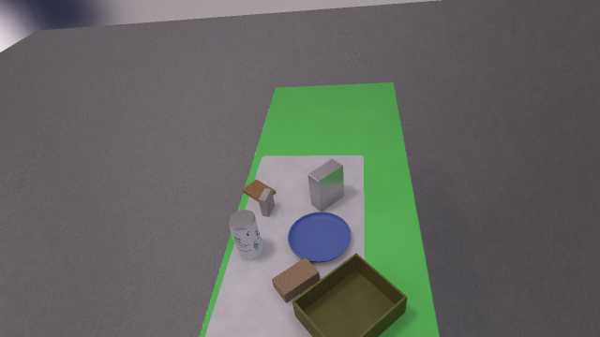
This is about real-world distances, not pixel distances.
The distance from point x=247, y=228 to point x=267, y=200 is 16.8 cm.
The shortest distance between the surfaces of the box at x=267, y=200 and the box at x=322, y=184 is 10.7 cm.
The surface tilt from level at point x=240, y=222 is 1 deg.
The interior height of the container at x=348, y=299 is 5.7 cm.
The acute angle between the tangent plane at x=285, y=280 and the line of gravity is 90 deg.
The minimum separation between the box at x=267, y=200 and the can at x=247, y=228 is 8.6 cm.
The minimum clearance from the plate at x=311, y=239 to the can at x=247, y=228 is 6.6 cm.
